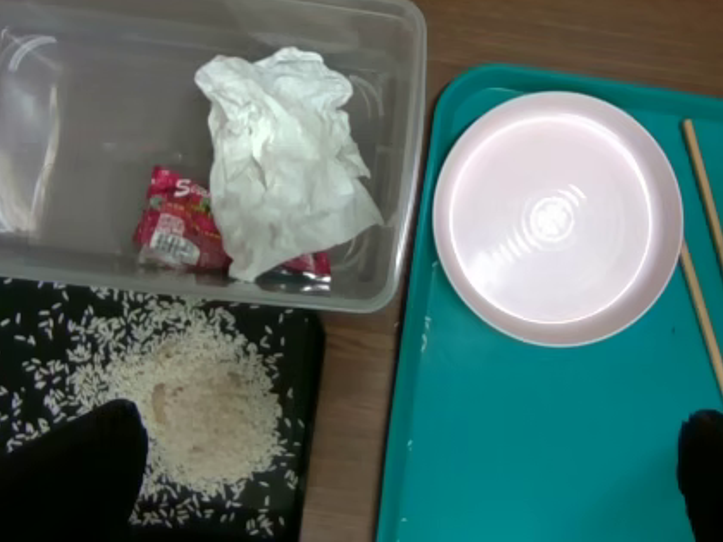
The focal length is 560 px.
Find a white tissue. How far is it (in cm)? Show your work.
Position in the image: (293, 205)
Edges: (262, 61), (305, 252)
Span in the image = sqrt((305 - 262)^2 + (252 - 61)^2) = 196 px
Real span ≈ 13.6 cm
Depth = focal length * real span / span in the image = 560 * 13.6 / 196 = 38.9 cm
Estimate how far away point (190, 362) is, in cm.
40.1
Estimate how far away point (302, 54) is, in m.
0.40
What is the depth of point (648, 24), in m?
0.45
